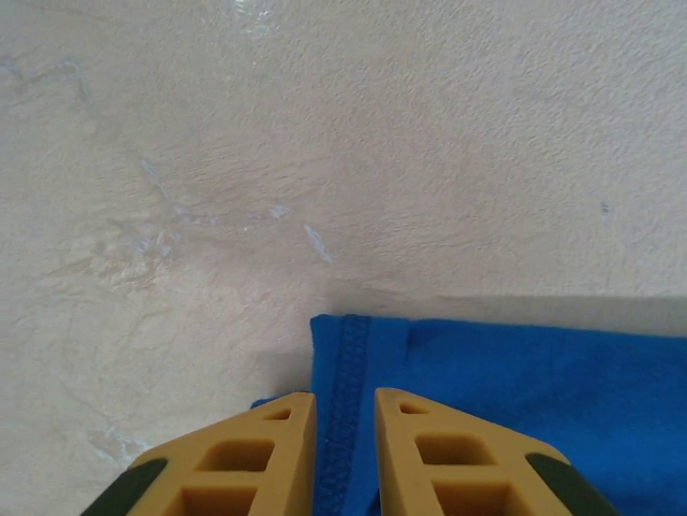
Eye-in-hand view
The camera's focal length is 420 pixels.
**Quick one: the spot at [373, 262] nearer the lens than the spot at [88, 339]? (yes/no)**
Yes

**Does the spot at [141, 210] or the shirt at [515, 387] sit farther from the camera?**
The spot at [141, 210]

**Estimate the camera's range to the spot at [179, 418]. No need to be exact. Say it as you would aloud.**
Sixteen centimetres

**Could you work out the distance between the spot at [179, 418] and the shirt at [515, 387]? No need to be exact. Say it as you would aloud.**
Twelve centimetres

